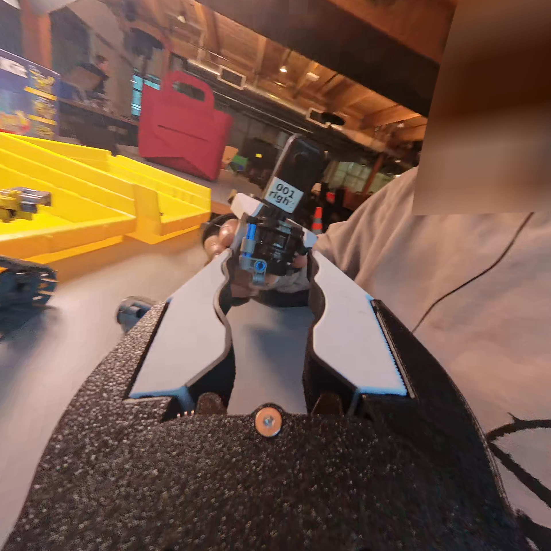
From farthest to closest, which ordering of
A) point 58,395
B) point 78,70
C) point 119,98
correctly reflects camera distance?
point 119,98 > point 78,70 > point 58,395

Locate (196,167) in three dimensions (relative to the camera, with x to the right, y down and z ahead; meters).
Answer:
(-0.326, -0.447, 0.957)

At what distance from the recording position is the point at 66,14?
2.893 metres

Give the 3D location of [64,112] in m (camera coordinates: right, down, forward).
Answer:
(-2.189, -1.697, 2.401)

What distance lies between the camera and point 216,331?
0.261 ft

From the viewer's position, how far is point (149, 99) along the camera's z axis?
84.4cm

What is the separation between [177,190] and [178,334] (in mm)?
588

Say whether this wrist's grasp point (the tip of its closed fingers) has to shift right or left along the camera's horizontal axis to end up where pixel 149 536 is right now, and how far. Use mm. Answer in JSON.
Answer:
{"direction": "left", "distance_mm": 20}

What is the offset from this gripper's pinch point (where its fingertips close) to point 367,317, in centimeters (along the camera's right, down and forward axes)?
(3.4, 3.0, -6.6)

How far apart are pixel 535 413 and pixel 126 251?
485 mm

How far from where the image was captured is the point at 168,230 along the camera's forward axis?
428mm

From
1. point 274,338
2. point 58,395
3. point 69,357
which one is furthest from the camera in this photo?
point 274,338

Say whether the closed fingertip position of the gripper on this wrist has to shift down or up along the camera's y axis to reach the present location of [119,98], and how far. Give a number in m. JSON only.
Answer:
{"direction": "up", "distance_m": 2.775}

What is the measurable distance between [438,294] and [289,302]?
21.9cm

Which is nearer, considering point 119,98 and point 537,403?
point 537,403

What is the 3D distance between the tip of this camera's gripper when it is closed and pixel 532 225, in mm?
200

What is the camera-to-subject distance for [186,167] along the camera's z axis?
95.9cm

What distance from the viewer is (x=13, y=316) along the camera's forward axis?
20.7 cm

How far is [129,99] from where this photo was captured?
379.9 cm

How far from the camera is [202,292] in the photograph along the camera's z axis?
0.322 feet

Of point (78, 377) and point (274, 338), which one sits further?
point (274, 338)

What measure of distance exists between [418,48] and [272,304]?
14.889 feet

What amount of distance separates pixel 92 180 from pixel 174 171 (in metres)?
0.639

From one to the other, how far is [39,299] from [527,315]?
414 millimetres

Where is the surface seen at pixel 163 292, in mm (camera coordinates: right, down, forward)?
(-153, 23, 316)

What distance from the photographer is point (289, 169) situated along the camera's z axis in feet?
0.861
